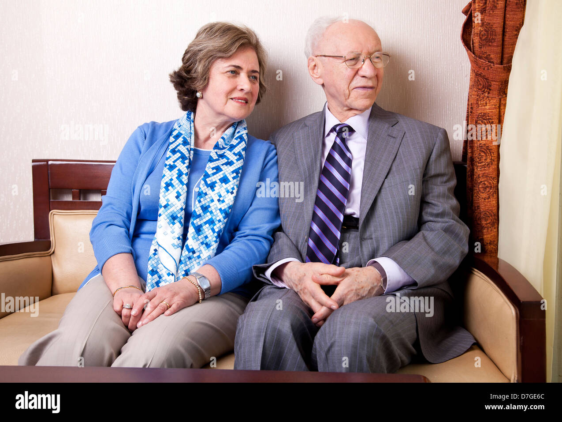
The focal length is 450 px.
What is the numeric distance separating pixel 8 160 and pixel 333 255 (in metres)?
1.52

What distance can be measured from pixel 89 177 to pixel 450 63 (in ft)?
5.19

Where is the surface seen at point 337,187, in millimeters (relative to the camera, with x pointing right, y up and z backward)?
(196, 81, -1568)

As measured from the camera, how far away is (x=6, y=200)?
2.03 meters

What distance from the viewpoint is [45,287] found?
1.80 meters

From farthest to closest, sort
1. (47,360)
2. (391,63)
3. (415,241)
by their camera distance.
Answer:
1. (391,63)
2. (415,241)
3. (47,360)

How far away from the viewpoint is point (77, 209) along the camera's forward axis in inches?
74.3

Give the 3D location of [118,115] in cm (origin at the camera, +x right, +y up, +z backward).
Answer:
(-71, 42, -197)

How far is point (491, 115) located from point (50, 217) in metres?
1.74

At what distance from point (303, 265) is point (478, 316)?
0.55 m

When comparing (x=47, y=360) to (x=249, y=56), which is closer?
(x=47, y=360)

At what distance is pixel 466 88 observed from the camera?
1.89 metres

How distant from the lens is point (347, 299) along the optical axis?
135cm

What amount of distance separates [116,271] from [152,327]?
286mm

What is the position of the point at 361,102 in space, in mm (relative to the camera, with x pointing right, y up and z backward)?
(283, 381, -1581)

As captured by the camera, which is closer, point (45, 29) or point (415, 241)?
point (415, 241)

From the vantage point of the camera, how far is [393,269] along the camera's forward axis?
4.52 ft

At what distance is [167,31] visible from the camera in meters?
1.92

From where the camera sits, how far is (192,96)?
5.64ft

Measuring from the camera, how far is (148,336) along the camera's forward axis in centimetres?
121

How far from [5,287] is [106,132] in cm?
75
